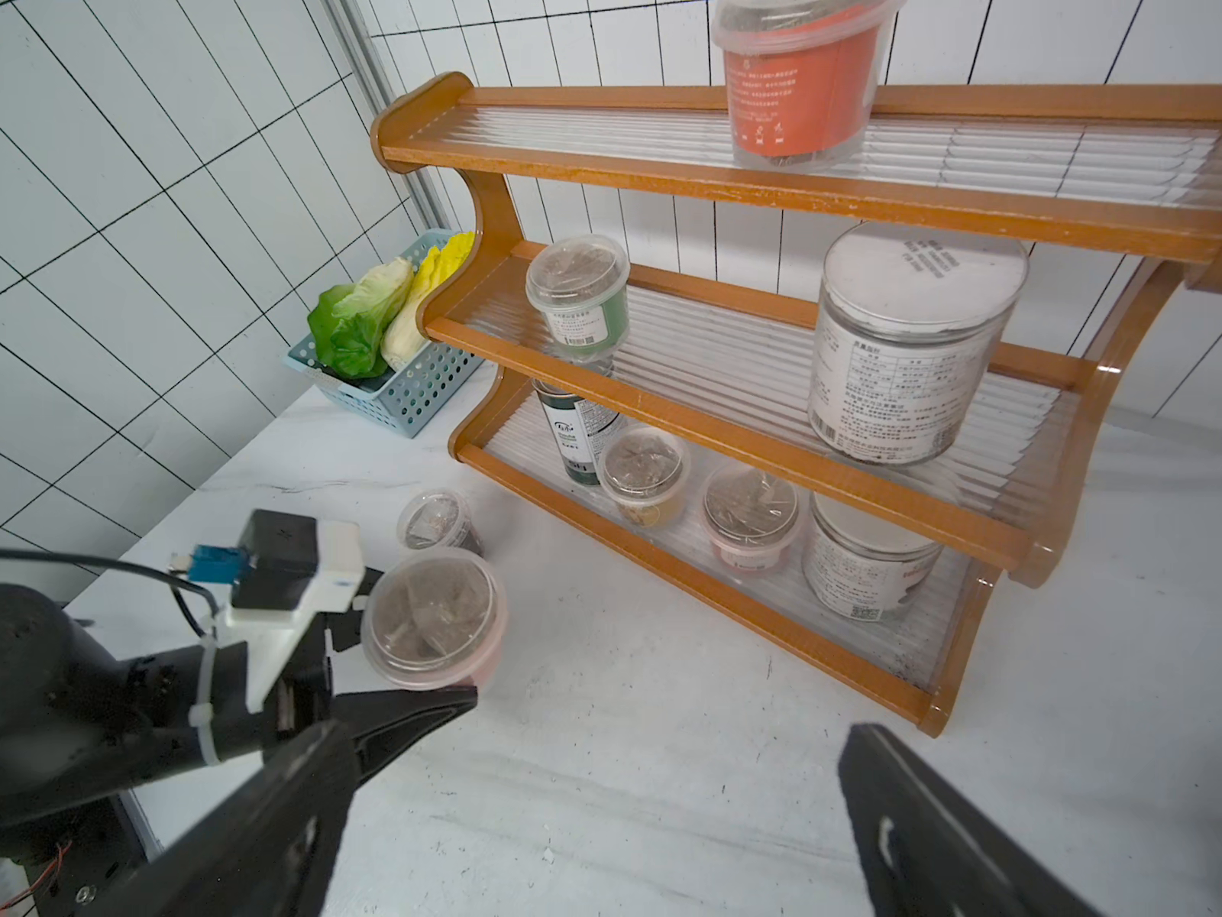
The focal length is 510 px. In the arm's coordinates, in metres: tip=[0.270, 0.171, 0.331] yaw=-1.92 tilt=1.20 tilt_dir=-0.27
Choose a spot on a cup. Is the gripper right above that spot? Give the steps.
Cup: at (434, 615)
Where the gripper would land: (695, 891)
Offset right in the picture ≈ -0.129 m
Offset up in the picture ≈ 0.108 m
Picture right, in the arm's axes = (cos(yaw), sin(yaw)) = (cos(-1.92), sin(-1.92)) = (-0.342, -0.940)
Picture up, in the arm's axes = (-sin(yaw), cos(yaw)) = (0.940, -0.342)
Move = offset right * picture right + offset up * picture up = -0.129 * (-0.342, -0.940) + 0.108 * (0.940, -0.342) = (0.146, 0.084) m
Goal = tip + move = (0.270, 0.171) + (0.146, 0.084) = (0.416, 0.255) m
Length of the move = sqrt(0.146^2 + 0.084^2) = 0.168 m
Lined up (within 0.02 m)? 0.168 >= 0.02, so no
